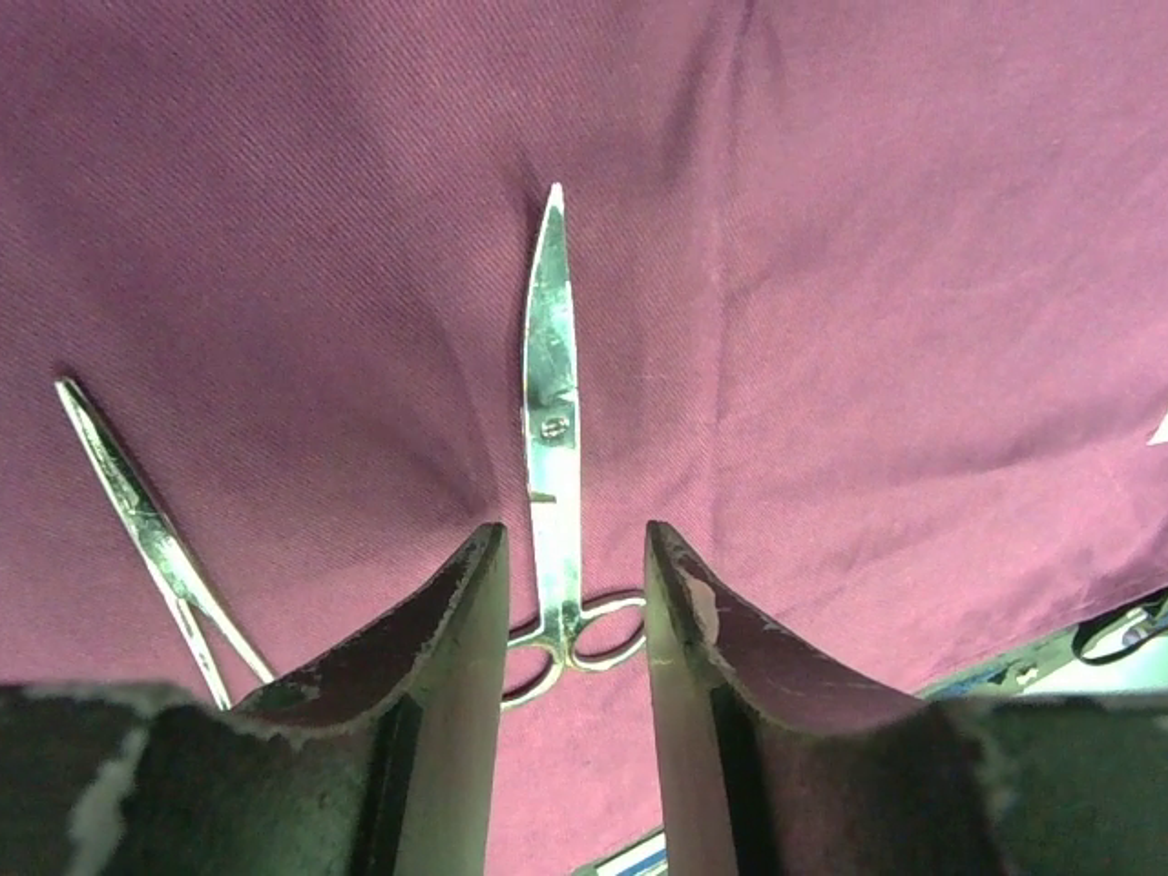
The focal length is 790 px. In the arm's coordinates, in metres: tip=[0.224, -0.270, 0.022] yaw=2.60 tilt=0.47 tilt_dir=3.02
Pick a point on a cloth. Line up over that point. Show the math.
Cloth: at (192, 199)
Spot straight below the gripper: (551, 503)
Gap right in the picture ≈ -0.046 m
Gap up in the picture ≈ 0.072 m
Picture right, in the arm's axes = (cos(yaw), sin(yaw)) = (cos(2.60), sin(2.60)) = (-0.857, 0.516)
Picture up, in the arm's axes = (-sin(yaw), cos(yaw)) = (-0.516, -0.857)
Move = gap right * picture right + gap up * picture up = -0.046 * (-0.857, 0.516) + 0.072 * (-0.516, -0.857) = (0.002, -0.085) m
Target = tip + move = (0.224, -0.270) + (0.002, -0.085) = (0.226, -0.355) m
Length of the move = sqrt(0.002^2 + (-0.085)^2) = 0.085 m
Lined up before the move (within 0.02 m)? 0.085 >= 0.02, so no
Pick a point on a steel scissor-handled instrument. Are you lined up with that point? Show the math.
Steel scissor-handled instrument: at (552, 406)
Spot straight below the gripper: (551, 503)
Gap right in the picture ≈ 0.000 m
Gap up in the picture ≈ 0.025 m
Picture right, in the arm's axes = (cos(yaw), sin(yaw)) = (cos(2.60), sin(2.60)) = (-0.857, 0.516)
Picture up, in the arm's axes = (-sin(yaw), cos(yaw)) = (-0.516, -0.857)
Move = gap right * picture right + gap up * picture up = 0.000 * (-0.857, 0.516) + 0.025 * (-0.516, -0.857) = (-0.013, -0.021) m
Target = tip + move = (0.224, -0.270) + (-0.013, -0.021) = (0.211, -0.291) m
Length of the move = sqrt((-0.013)^2 + (-0.021)^2) = 0.025 m
Lined up (within 0.02 m)? 0.025 >= 0.02, so no
